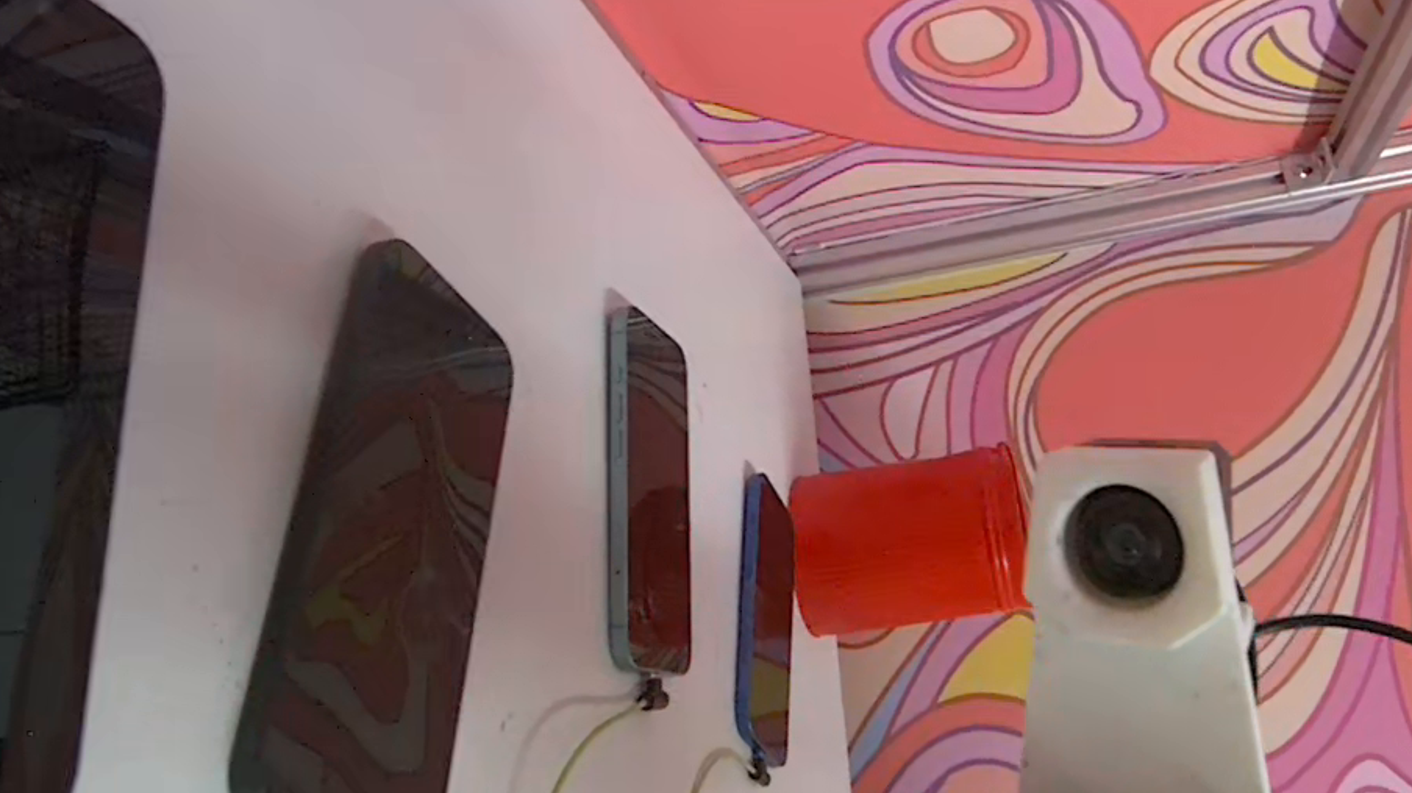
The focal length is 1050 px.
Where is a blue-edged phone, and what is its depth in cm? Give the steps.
Pixel: (767, 522)
Opposite edges: (759, 760), (772, 483)
Span in the image = sqrt((772 - 759)^2 + (760 - 483)^2) = 277 px
Actual span: about 15.0 cm
Distance from the camera = focal length * actual span / span in the image = 1050 * 15.0 / 277 = 56.9 cm
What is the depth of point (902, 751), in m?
0.811
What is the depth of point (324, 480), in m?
0.260
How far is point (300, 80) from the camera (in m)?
0.284
